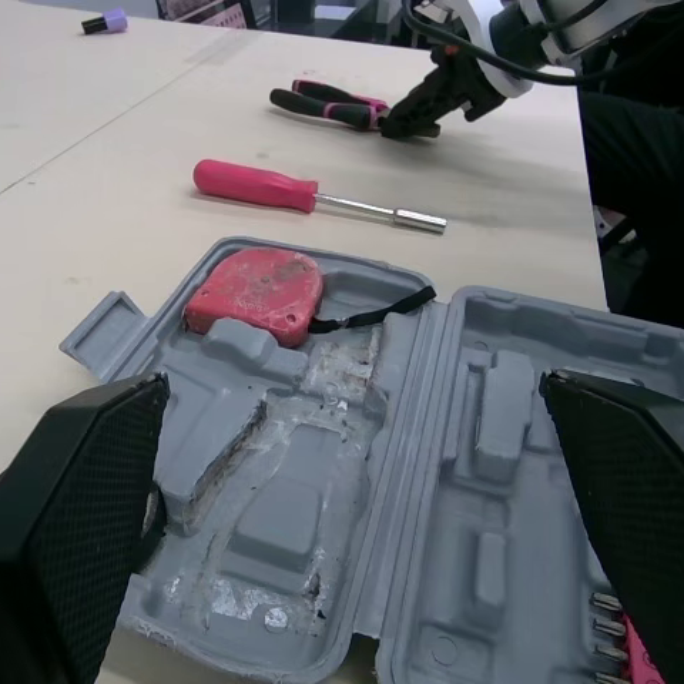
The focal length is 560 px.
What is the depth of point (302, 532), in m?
0.193
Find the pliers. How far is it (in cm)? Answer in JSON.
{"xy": [319, 100], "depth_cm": 49.7}
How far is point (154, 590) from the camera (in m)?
0.177
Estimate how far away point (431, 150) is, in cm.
46.2
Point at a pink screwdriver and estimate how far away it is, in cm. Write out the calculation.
Position in the image: (221, 178)
Edges: (195, 174), (447, 222)
Span in the image = sqrt((447 - 195)**2 + (222 - 174)**2) = 257 px
True span ~ 17.2 cm
Distance = focal length * true span / span in the image = 560 * 17.2 / 257 = 37.5 cm
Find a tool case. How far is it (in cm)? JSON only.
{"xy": [366, 480], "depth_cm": 20.6}
